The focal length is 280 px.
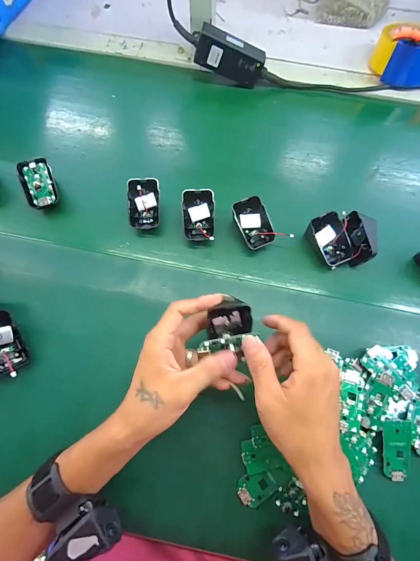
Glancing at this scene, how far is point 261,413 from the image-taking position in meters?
0.243

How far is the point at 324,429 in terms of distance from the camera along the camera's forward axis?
23.1cm

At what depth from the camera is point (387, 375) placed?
1.049ft

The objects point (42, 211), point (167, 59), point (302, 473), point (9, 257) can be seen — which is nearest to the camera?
point (302, 473)

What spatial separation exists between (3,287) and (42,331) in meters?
0.084

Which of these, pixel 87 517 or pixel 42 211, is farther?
pixel 42 211

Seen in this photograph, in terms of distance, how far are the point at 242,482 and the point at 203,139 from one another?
1.609 feet

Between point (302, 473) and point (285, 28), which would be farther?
point (285, 28)

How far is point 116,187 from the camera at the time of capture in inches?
17.43

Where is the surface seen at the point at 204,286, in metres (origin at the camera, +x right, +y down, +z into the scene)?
(-0.007, 0.007, 0.370)

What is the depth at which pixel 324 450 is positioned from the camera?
0.753 feet

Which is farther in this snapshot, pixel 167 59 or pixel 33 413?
pixel 167 59

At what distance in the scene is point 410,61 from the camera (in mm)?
485

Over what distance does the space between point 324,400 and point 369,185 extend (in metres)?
0.362

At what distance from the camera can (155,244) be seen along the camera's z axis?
0.410 m

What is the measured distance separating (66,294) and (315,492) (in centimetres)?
34.4

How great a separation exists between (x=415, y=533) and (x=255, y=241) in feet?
1.219

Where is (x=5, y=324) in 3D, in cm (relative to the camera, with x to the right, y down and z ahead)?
(-24.0, 5.2, 32.8)

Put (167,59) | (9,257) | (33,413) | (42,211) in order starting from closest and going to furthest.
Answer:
(33,413) < (9,257) < (42,211) < (167,59)

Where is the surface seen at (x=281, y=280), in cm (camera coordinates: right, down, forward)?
(10.0, 0.0, 38.9)

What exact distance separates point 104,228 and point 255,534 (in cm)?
41.7

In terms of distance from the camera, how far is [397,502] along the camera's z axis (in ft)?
0.999

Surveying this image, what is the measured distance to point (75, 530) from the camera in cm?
23.8
